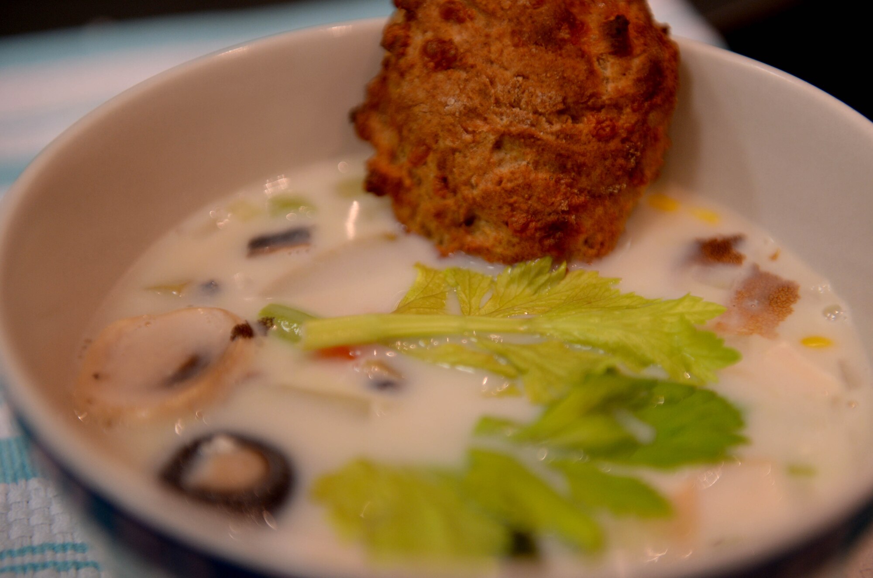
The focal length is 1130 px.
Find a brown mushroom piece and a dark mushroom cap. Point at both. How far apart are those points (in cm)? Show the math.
Brown mushroom piece: pixel (162, 365), depth: about 17.2 cm
Dark mushroom cap: pixel (219, 486), depth: about 15.2 cm
Difference in the image plane: about 1.9 cm
Depth difference = 17.2 - 15.2 = 2.0 cm
Total distance = sqrt(difference in the image plane^2 + depth difference^2) = sqrt(1.9^2 + 2.0^2) = 2.8 cm
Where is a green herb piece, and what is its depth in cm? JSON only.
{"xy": [549, 320], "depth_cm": 17.5}
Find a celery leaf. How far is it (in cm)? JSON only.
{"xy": [633, 422], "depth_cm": 16.5}
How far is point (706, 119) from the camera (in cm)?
21.3
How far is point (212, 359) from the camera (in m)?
0.172
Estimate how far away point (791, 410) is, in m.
0.171
